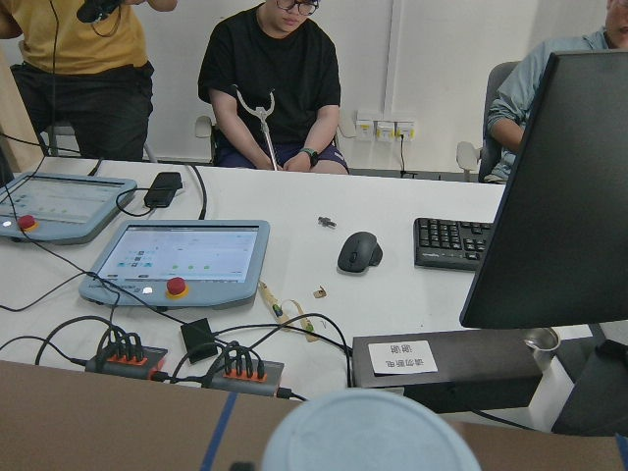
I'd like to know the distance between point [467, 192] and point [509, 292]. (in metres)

0.568 metres

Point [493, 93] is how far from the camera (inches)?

59.1 inches

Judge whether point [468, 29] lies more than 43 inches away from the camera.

Yes

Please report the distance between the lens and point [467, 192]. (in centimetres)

101.8 centimetres

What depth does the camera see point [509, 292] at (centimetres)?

48.9 centimetres

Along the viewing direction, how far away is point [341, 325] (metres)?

0.714 metres

